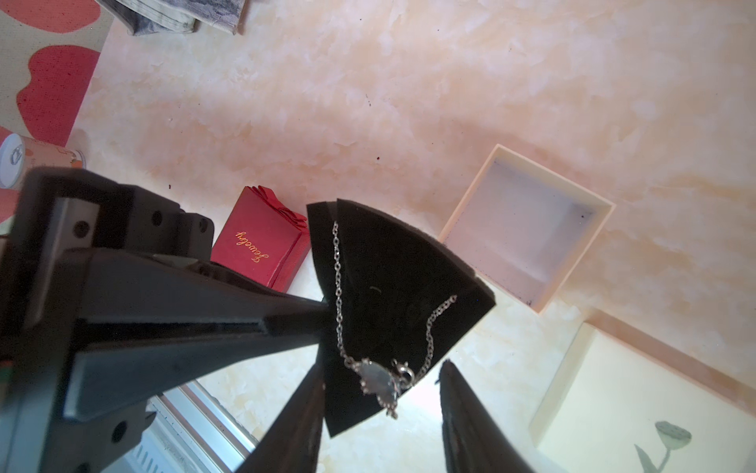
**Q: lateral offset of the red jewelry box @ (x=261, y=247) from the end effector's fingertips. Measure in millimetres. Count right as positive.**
-113

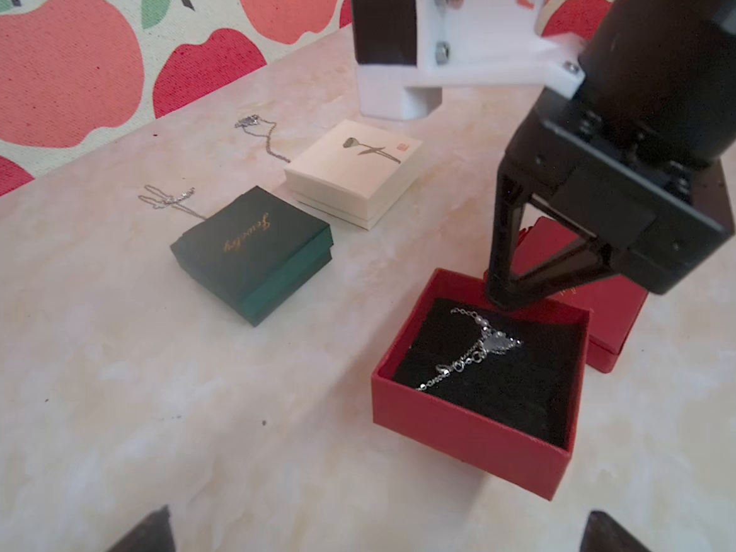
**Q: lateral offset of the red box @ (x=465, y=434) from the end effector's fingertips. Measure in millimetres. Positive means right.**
33

